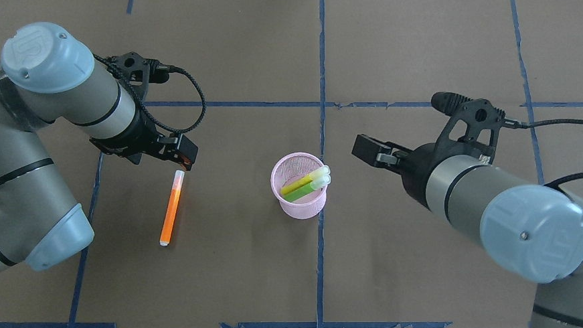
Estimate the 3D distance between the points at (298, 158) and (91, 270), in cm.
39.6
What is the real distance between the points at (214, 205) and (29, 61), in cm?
40.8
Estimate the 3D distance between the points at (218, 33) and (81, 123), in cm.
44.6
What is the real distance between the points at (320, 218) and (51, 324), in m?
0.467
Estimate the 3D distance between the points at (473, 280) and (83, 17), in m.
0.920
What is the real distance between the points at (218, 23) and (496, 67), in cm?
57.1
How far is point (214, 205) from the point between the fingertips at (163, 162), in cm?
11.4
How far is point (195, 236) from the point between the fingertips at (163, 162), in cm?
13.7
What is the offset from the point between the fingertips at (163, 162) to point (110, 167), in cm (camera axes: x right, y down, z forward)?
-12.2, 0.9, 6.8
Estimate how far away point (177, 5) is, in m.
0.978
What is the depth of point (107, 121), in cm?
57.7
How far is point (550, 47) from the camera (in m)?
0.947
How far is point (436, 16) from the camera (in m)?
0.975
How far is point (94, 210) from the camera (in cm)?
82.0
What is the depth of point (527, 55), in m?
0.938
